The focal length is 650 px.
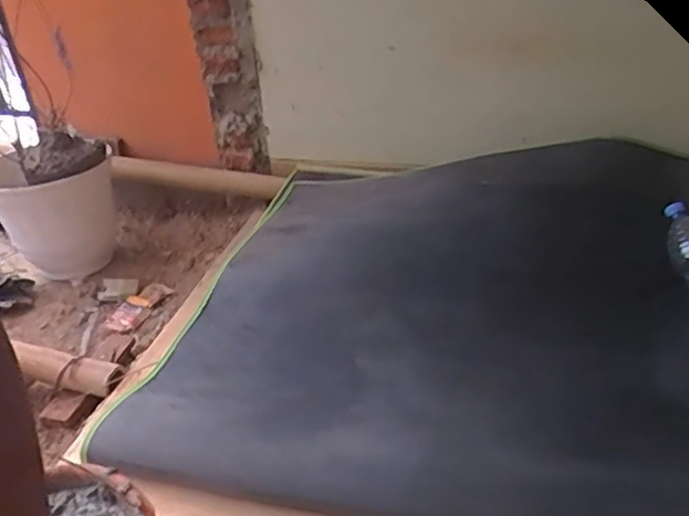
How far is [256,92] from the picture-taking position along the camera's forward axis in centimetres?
156.2

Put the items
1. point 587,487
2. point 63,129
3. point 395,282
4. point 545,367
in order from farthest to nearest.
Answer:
point 63,129 → point 395,282 → point 545,367 → point 587,487

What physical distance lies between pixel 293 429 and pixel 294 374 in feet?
0.476

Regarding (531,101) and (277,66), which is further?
(277,66)

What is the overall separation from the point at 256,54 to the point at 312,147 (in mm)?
284

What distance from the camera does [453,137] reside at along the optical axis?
1473 mm

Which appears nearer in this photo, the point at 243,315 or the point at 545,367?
the point at 545,367

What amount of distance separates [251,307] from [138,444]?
0.333m

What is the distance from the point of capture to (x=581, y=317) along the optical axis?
3.330 feet

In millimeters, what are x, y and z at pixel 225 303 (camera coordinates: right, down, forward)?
(-215, 82, 1183)

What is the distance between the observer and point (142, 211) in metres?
1.721

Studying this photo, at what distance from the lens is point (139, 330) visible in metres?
1.317

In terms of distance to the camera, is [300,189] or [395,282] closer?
[395,282]

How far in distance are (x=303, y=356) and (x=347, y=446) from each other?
0.840 feet

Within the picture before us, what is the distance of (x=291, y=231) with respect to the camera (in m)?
1.329

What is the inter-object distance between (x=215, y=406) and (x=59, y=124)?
80.4 centimetres

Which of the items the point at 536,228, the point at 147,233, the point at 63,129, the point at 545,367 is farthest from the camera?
the point at 147,233

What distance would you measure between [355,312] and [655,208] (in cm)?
52.7

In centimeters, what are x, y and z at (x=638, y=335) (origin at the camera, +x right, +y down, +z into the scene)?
(44.8, 11.8, 96.5)

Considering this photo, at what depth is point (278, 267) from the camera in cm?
125.5

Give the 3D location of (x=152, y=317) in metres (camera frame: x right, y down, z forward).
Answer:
(-0.395, 0.123, 1.354)

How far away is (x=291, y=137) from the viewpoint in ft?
5.511

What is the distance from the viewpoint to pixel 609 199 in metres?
0.957
